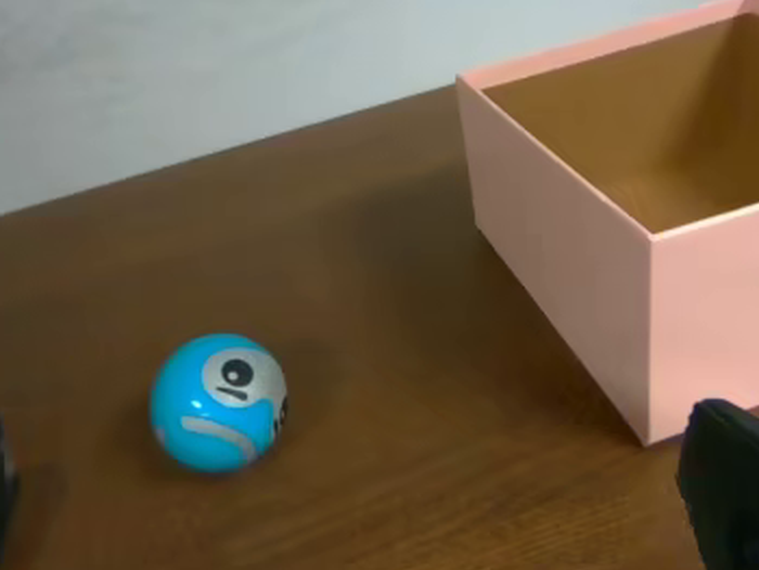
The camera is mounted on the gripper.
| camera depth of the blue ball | 11.2 inches |
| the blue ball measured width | 2.2 inches |
